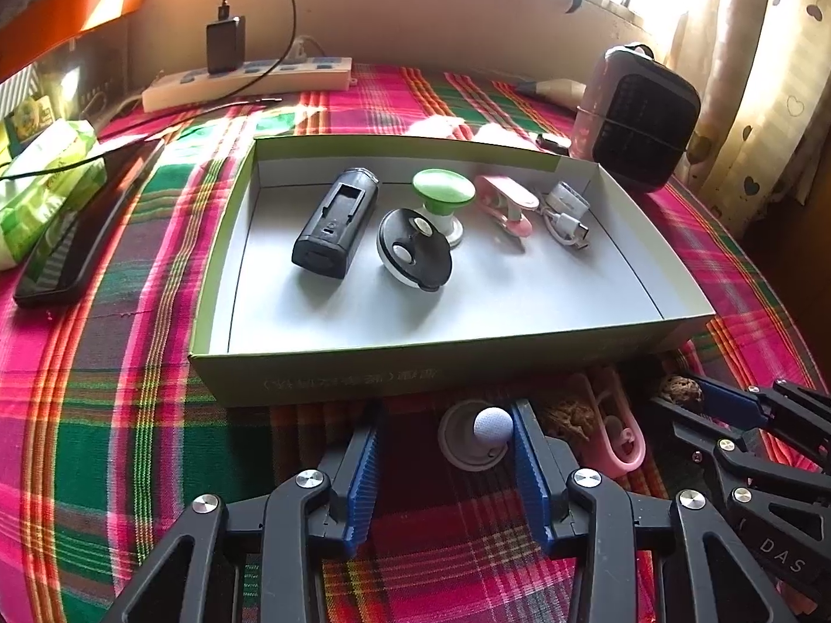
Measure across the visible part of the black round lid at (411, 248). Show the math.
True size ≈ 4.0 cm
Opposite edges: (382, 220), (446, 282)
Size in pixels = √((446 - 382)² + (282 - 220)²) = 89 px
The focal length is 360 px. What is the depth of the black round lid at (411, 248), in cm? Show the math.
Distance = focal length · true size / size in pixels = 360 · 4.0 / 89 = 16.2 cm
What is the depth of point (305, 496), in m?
0.070
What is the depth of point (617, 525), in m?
0.060
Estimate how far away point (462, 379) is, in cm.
13.5
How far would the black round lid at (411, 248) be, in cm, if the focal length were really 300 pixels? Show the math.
Distance = focal length · true size / size in pixels = 300 · 4.0 / 89 = 13.5 cm
